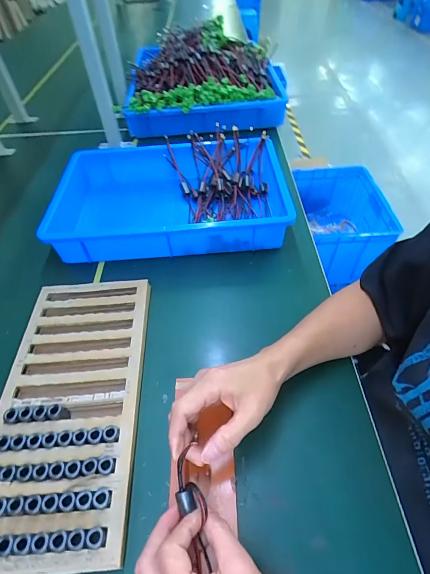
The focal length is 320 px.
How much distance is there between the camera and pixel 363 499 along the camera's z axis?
0.365 metres

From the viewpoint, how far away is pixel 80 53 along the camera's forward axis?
0.646 m

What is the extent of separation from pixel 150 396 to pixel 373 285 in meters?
0.330

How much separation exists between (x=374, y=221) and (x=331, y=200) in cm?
22.4

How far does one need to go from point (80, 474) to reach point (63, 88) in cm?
82.6

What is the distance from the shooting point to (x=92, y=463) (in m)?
0.356

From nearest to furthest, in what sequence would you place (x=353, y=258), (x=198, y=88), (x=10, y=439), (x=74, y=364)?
(x=10, y=439), (x=74, y=364), (x=198, y=88), (x=353, y=258)

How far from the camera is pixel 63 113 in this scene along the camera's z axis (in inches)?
33.53

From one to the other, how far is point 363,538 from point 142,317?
14.52 inches

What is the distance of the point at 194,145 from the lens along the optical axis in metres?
0.681

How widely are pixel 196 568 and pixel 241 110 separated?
34.65 inches

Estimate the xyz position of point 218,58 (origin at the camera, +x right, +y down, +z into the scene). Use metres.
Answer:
(0.008, -0.566, 0.801)

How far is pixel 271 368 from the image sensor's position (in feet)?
1.199

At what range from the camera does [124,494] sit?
0.346 m

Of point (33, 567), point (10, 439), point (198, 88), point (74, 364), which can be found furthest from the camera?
point (198, 88)

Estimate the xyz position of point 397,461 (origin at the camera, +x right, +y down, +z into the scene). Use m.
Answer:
(0.205, 0.195, 0.366)

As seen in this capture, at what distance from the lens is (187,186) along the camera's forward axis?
680 millimetres

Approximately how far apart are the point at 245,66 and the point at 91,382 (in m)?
0.884

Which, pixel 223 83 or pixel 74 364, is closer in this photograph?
pixel 74 364

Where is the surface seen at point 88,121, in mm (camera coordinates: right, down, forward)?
(-334, -436, 851)

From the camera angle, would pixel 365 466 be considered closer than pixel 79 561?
No

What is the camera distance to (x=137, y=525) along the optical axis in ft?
1.133
